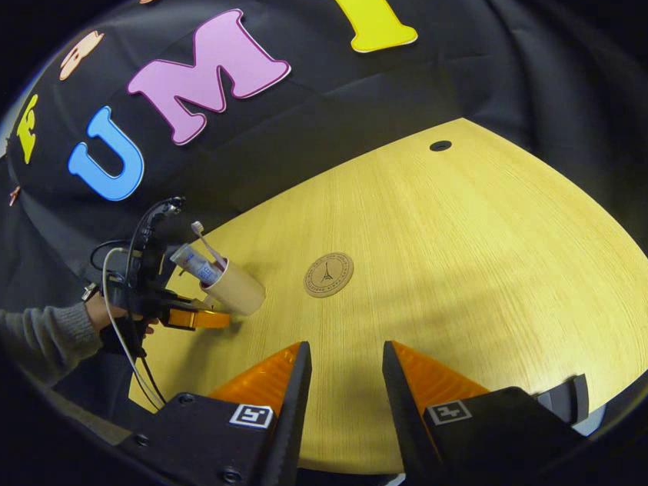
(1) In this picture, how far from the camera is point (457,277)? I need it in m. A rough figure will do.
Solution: 0.27 m.
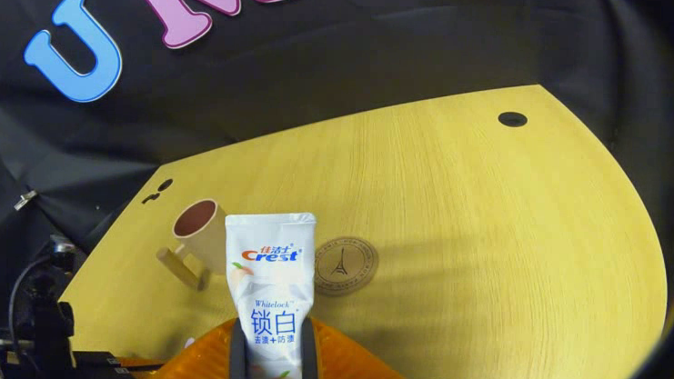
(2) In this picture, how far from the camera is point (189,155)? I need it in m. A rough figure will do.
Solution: 0.76 m.
